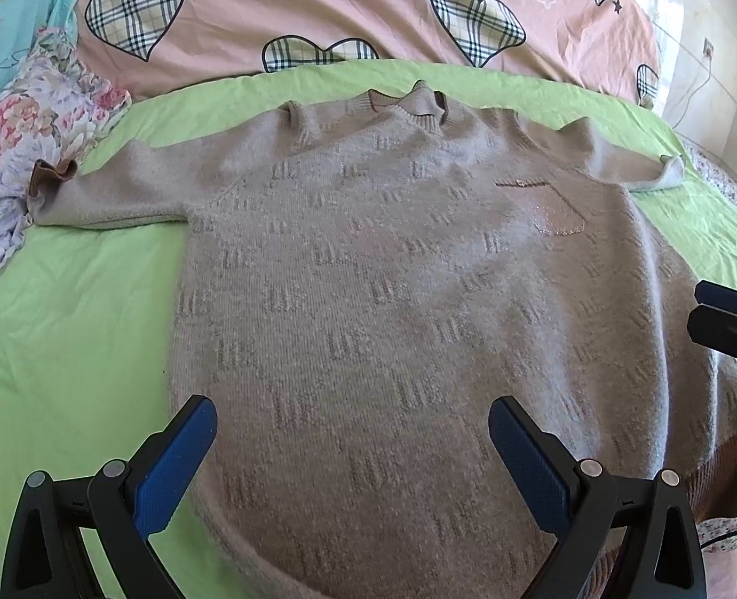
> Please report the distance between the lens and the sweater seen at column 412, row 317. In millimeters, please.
about 200 millimeters
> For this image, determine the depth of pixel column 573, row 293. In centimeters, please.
about 22.6 centimeters
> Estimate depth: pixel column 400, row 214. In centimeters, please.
about 26.3 centimeters
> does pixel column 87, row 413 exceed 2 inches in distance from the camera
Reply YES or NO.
YES
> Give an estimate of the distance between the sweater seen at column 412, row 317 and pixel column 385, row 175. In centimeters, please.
about 15.8 centimeters
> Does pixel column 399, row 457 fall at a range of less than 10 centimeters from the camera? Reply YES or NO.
NO
